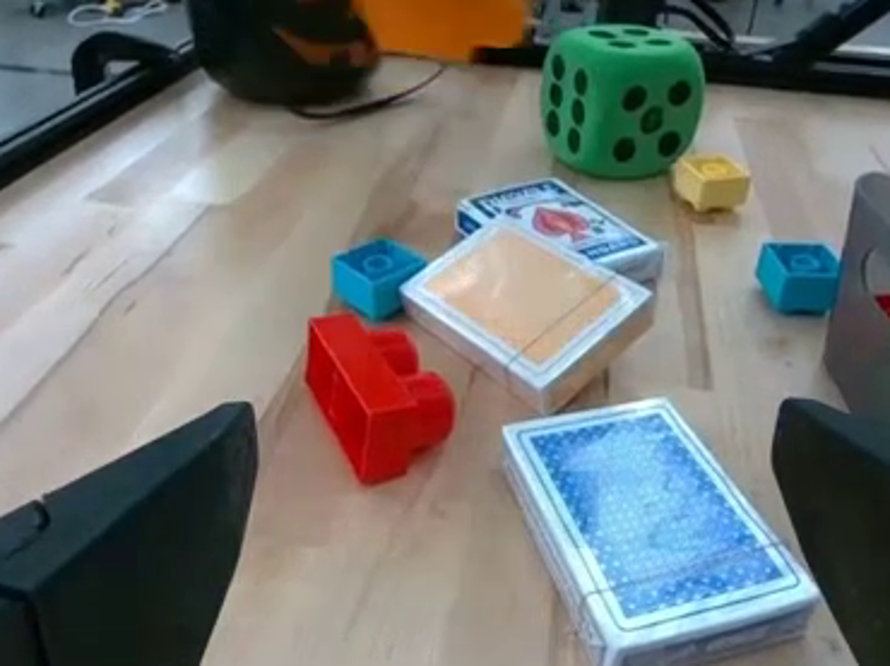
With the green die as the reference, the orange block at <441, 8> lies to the left in the picture.
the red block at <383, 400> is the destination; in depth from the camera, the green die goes closer
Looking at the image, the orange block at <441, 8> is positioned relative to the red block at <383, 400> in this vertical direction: up.
